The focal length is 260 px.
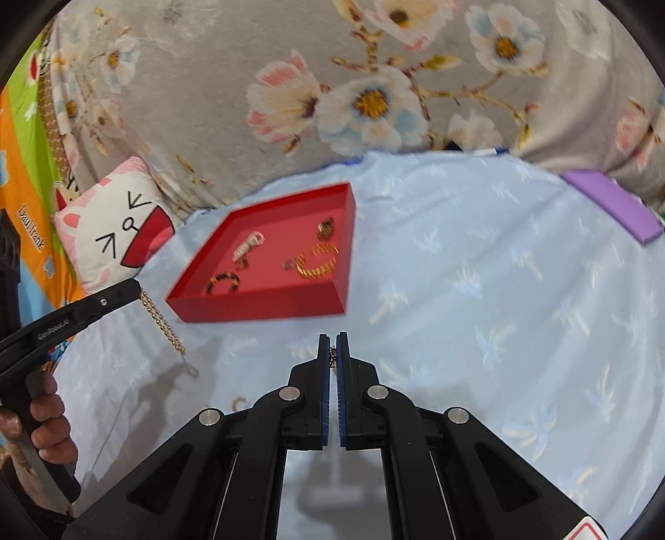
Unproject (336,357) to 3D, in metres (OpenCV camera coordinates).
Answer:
(0.001, 0.034, 0.109)

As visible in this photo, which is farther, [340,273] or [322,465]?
[340,273]

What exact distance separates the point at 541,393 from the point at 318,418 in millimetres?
184

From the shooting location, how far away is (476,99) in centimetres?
35.2

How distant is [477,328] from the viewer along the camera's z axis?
204mm

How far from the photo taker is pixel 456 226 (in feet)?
1.043

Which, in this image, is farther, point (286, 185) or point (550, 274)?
point (286, 185)

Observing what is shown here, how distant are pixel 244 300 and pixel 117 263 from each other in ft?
1.634

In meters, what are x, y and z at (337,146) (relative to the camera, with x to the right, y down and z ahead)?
(0.006, -0.287, 0.504)

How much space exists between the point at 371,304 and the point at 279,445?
21.4cm

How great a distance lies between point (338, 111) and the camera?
433 mm

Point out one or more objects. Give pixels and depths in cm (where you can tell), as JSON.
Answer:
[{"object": "purple box", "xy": [611, 206]}, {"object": "thin gold necklace", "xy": [333, 356]}, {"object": "red tray", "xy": [266, 310], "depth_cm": 27.1}]

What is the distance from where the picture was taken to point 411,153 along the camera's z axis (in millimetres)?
491

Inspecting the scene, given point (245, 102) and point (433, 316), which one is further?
point (245, 102)

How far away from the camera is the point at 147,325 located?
0.346 m

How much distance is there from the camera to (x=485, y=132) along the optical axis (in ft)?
1.325

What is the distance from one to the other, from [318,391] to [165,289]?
1.527ft

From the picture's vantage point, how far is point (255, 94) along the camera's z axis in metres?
0.405
